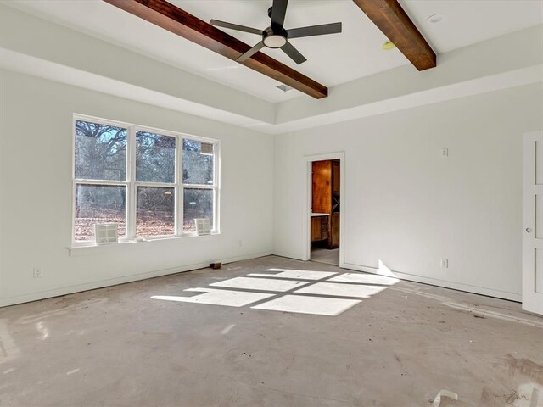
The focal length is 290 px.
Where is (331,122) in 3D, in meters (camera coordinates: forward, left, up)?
(5.26, -1.10, 1.49)

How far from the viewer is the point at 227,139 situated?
18.0 feet

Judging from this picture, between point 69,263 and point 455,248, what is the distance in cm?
517

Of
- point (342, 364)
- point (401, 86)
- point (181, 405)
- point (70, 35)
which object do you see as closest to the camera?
point (181, 405)

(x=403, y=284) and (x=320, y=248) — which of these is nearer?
(x=403, y=284)

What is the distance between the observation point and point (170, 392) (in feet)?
6.18

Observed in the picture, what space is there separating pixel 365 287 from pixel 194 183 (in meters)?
3.27

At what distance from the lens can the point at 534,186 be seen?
3.15m

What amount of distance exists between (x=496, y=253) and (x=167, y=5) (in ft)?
15.5

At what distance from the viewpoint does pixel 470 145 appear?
152 inches

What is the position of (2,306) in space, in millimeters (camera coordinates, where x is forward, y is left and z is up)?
(3203, 3001, -1152)

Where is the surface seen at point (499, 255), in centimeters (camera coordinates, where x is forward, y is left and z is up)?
(365, -290, -67)

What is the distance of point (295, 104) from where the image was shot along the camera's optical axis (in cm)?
518

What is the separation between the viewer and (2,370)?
2084mm

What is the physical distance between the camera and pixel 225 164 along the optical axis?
5.43 m

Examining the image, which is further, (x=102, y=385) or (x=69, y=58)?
(x=69, y=58)

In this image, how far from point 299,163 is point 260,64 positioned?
2.54 m

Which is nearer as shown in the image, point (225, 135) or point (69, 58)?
point (69, 58)

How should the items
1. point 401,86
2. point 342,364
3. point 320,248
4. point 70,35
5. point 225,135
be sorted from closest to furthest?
point 342,364 < point 70,35 < point 401,86 < point 225,135 < point 320,248

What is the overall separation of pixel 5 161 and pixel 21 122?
1.59 feet

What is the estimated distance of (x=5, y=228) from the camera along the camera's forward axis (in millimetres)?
3221

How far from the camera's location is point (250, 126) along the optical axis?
5656 mm

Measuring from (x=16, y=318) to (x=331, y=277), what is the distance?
3.93 metres
